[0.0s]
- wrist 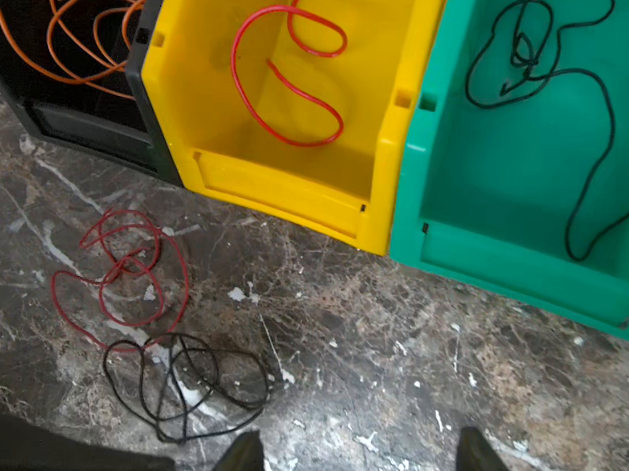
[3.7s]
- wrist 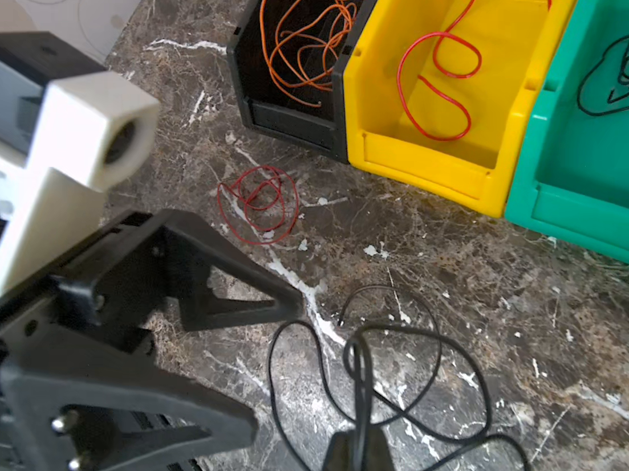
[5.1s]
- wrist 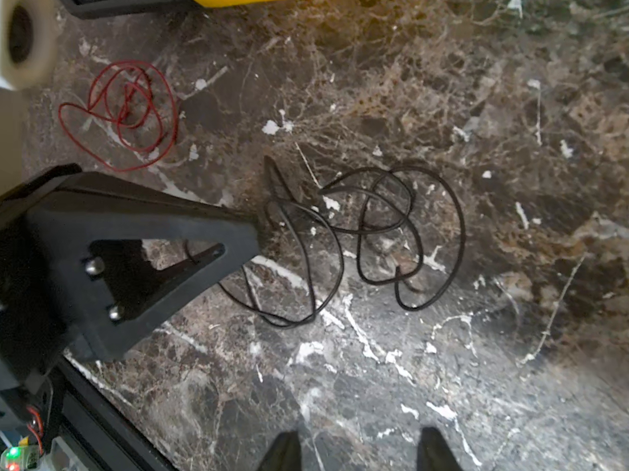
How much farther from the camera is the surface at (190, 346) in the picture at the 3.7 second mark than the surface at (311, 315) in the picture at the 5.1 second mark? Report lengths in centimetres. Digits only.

16.6

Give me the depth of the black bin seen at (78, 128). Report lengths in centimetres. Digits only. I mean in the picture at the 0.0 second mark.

24.4

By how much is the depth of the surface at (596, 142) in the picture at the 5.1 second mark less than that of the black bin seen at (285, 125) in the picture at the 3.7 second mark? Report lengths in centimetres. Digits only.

20.0

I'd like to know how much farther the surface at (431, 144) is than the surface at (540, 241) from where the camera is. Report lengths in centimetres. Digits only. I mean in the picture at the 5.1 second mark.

2.4

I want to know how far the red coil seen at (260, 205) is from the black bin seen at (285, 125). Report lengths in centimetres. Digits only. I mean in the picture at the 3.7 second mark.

7.7

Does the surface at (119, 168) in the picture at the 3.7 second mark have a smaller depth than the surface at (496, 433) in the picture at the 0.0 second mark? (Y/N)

Y

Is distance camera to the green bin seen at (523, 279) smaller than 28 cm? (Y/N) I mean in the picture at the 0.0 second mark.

Y

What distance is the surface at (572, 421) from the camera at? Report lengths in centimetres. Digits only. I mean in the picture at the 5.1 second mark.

13.5

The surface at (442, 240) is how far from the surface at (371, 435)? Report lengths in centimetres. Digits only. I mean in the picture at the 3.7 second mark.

20.7

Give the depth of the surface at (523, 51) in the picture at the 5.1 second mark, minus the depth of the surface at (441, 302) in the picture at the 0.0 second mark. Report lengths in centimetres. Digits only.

-6.3

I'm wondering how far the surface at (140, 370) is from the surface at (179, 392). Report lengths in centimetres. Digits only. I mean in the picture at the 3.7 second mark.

1.5

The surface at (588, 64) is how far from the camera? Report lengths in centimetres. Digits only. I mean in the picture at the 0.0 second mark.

18.3

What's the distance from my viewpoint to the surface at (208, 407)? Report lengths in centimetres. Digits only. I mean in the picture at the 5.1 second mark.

24.9

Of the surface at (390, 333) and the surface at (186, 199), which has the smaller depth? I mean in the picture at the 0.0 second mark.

surface at (390, 333)

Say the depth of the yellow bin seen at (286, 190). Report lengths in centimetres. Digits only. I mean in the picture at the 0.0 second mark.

19.3

